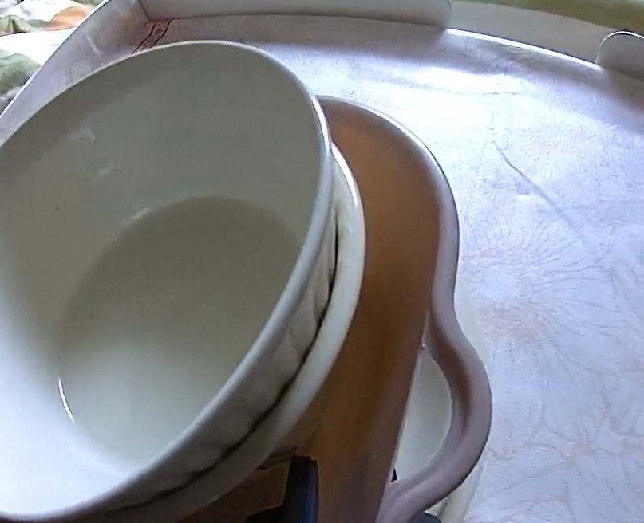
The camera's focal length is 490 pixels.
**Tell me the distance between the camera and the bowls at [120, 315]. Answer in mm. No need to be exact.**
About 137 mm.

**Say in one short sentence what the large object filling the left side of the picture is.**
It is a white bowl.

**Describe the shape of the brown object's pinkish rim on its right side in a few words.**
A wavy, S-like curve

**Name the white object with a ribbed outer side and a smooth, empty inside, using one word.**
Bowl

